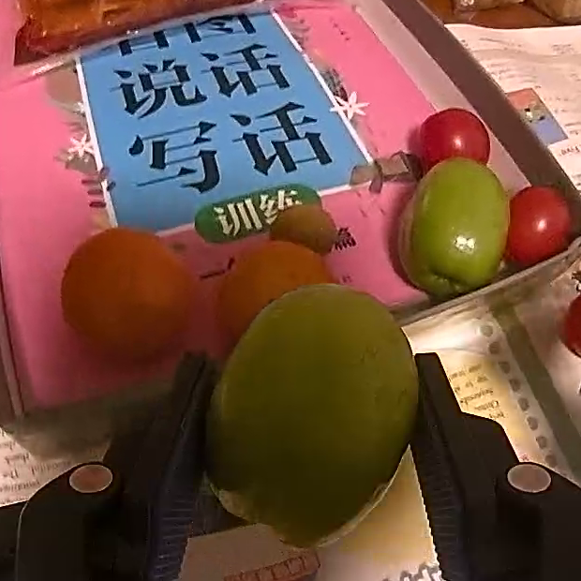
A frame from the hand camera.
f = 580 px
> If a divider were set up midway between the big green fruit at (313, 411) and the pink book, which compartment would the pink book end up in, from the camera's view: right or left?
left
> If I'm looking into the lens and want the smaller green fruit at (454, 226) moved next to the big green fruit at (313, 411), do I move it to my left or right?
right
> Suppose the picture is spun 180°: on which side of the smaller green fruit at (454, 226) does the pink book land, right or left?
right
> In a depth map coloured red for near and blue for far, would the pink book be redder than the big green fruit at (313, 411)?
no
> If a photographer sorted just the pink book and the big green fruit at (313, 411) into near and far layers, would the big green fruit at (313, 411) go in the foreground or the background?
the foreground
